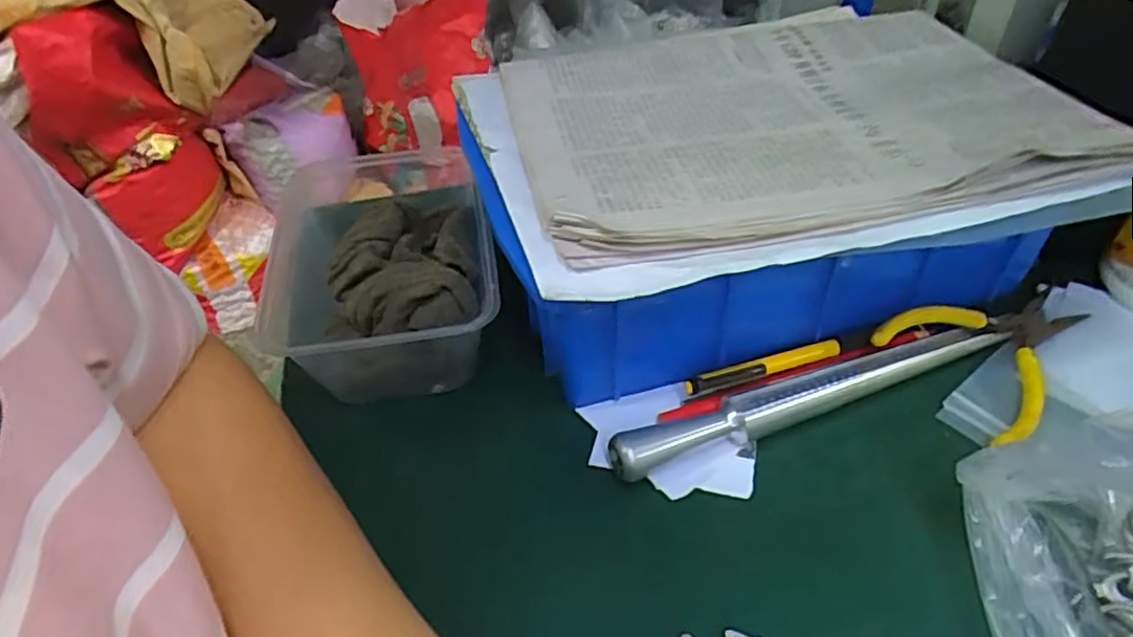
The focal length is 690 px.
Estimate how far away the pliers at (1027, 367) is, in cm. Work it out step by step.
Opposite edges: (895, 315), (1033, 431)
True span across the view ≈ 9.2 cm
Span in pixels = √((1033 - 895)² + (431 - 315)²) = 180 px
Depth = focal length · true span / span in pixels = 690 · 9.2 / 180 = 35.3 cm
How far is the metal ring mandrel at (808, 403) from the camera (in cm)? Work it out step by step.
Opposite edges: (611, 466), (1006, 332)
True span across the view ≈ 20.3 cm
Span in pixels = √((1006 - 611)² + (466 - 332)²) = 417 px
Depth = focal length · true span / span in pixels = 690 · 20.3 / 417 = 33.6 cm
